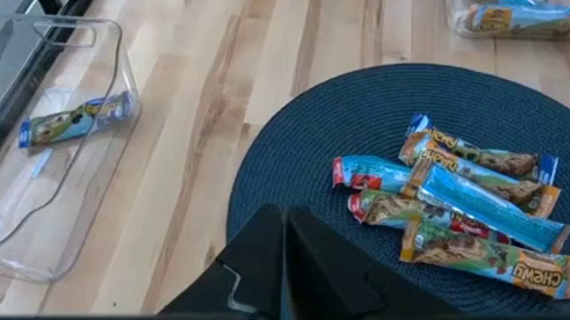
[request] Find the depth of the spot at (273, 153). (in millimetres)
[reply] roughly 453 millimeters
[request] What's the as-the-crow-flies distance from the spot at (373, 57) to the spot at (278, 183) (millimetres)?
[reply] roughly 205 millimeters
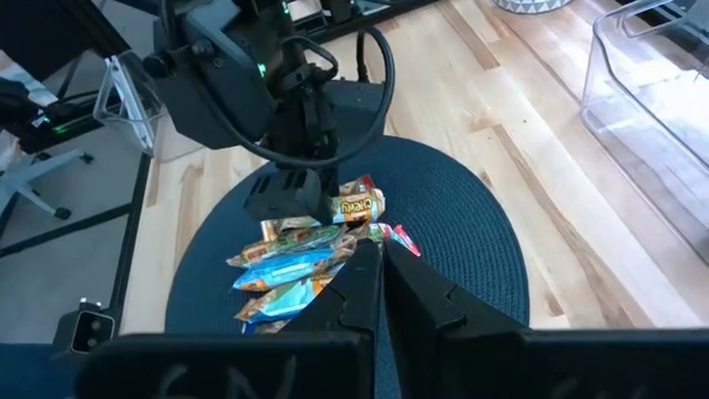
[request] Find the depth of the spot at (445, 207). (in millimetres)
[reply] roughly 383 millimeters
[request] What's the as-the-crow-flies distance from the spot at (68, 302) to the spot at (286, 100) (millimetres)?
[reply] roughly 1804 millimeters
